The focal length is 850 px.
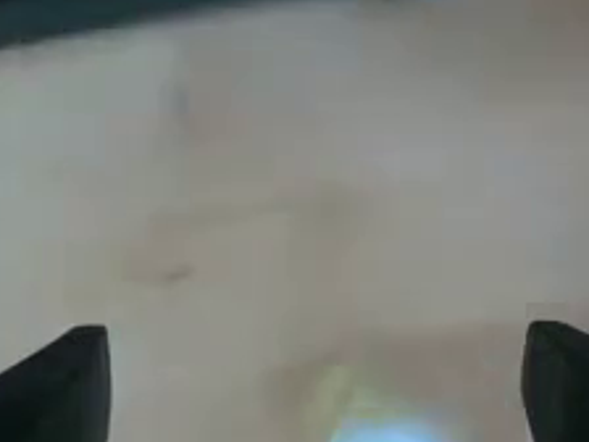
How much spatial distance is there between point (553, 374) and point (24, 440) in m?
0.06

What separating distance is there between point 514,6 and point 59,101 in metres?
0.12

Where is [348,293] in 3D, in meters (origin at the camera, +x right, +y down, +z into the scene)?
(0.014, 0.019, 0.227)

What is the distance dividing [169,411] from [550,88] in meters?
0.13

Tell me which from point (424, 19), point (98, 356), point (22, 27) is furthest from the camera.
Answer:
point (424, 19)

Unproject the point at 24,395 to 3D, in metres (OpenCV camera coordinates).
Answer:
(-0.026, 0.017, 0.081)

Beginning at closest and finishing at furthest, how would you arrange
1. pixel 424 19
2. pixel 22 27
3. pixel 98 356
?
1. pixel 98 356
2. pixel 22 27
3. pixel 424 19

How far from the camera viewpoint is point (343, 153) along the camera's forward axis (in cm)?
22.2

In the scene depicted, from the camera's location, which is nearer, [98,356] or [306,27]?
[98,356]

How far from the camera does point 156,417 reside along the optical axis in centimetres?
22.5

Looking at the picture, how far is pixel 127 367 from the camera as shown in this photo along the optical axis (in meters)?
0.22

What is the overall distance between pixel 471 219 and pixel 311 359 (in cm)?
5.6

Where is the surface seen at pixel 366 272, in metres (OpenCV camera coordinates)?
(0.018, 0.013, 0.226)

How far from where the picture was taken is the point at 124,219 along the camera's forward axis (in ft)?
0.72

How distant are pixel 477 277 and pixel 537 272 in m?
0.02

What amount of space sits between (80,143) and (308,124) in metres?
0.06

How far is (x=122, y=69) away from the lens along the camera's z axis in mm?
214

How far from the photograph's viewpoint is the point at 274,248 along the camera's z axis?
0.22 meters

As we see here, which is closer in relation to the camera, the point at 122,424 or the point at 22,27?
the point at 22,27

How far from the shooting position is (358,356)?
8.99 inches

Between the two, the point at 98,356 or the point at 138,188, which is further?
the point at 138,188

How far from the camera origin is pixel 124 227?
21.9cm

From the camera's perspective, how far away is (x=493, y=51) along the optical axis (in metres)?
0.22
